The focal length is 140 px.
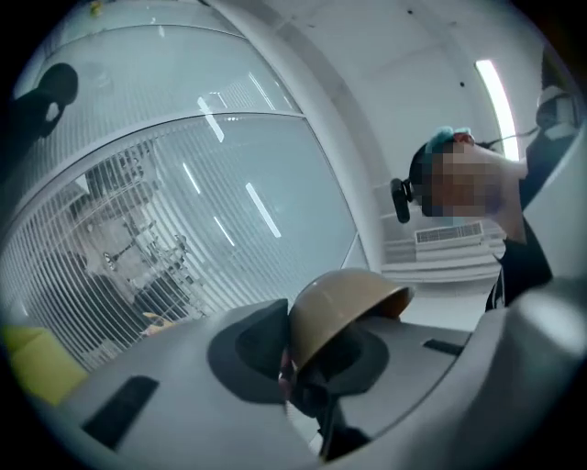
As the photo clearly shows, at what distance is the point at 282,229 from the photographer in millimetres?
593

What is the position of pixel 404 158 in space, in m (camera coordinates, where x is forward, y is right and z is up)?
(1.272, 1.304, 0.901)

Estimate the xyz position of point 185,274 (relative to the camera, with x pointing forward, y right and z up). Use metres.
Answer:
(0.328, -0.312, -0.118)

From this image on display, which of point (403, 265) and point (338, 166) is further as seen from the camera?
point (403, 265)

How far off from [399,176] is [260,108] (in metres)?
1.697

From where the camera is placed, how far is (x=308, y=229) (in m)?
0.710

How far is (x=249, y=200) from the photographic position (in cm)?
49.7

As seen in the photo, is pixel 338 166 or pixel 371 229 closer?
pixel 338 166

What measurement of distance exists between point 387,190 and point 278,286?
1.769 metres

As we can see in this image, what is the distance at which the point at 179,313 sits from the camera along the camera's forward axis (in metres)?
0.296

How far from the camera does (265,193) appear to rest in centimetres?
54.9

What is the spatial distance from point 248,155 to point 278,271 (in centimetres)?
48.8

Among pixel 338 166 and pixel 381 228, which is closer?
pixel 338 166

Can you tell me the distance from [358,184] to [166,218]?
58.63 inches

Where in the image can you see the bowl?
[344, 302]

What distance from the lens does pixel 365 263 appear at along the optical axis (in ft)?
4.092

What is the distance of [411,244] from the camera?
156.6 centimetres

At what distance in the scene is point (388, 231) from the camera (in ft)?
5.729
